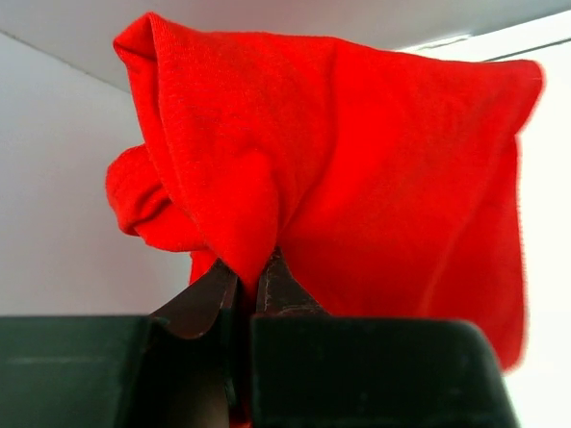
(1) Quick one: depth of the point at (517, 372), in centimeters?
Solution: Approximately 27 centimeters
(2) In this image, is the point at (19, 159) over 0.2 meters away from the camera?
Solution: Yes
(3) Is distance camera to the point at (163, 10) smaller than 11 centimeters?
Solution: No
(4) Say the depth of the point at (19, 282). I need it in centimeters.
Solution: Approximately 24 centimeters
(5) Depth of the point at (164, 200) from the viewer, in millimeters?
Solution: Approximately 140 millimeters
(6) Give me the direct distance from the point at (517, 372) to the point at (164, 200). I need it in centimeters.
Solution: Approximately 28 centimeters
